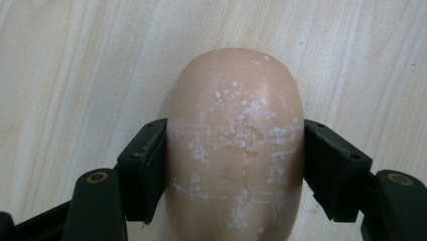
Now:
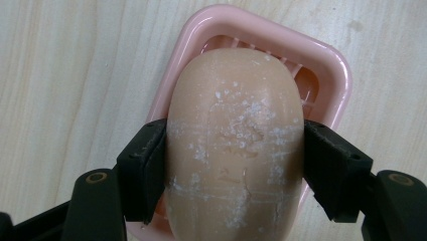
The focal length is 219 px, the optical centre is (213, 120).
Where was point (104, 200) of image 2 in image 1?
on the gripper
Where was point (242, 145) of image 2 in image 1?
moved
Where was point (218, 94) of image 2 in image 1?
moved
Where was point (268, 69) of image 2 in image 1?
moved
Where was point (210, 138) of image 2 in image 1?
moved
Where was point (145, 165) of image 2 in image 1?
on the gripper
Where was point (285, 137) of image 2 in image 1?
moved
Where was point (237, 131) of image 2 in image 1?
moved
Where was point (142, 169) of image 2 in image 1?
on the gripper
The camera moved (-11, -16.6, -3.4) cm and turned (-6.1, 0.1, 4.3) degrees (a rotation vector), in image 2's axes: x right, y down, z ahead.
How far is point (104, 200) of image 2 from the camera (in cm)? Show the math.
Match in image 1: it moves with the camera, so can't triangulate
Depth by eye ≈ 5.7 cm
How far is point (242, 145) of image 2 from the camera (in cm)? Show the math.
Match in image 1: it moved, so can't triangulate
Depth by eye ≈ 7.5 cm
